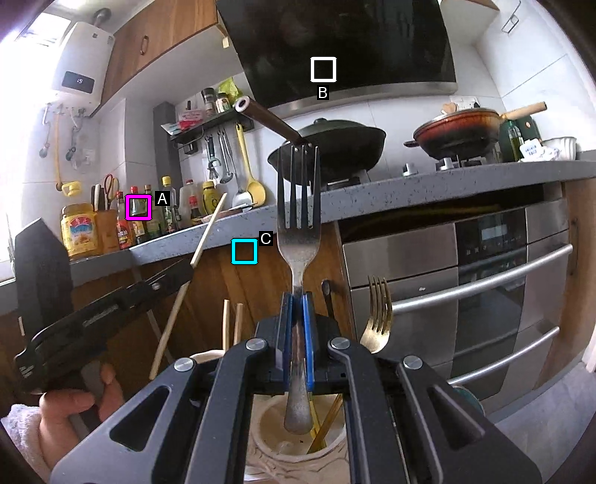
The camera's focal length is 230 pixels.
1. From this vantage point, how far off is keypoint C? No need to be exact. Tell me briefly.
The distance from the camera to keypoint C is 15 inches.
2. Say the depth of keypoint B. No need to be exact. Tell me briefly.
Measured from the camera, keypoint B is 28 inches away.
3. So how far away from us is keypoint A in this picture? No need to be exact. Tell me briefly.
From the viewpoint of this photo, keypoint A is 27 inches away.
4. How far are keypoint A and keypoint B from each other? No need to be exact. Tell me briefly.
Keypoint A and keypoint B sit about 34 inches from each other.
